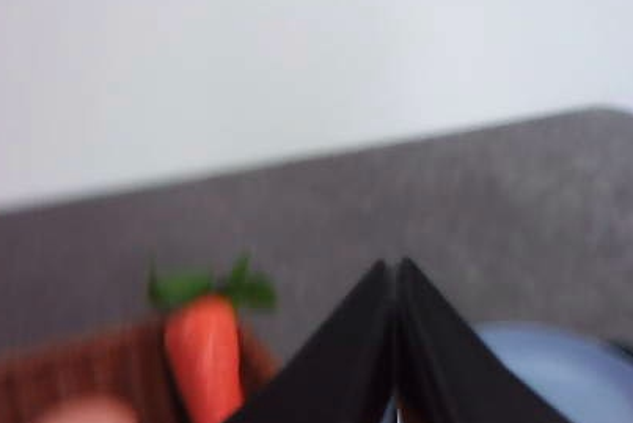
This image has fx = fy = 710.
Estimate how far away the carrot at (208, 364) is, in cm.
39.2
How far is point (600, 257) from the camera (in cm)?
71.3
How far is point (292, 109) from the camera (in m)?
0.828
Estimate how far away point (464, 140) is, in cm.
96.3
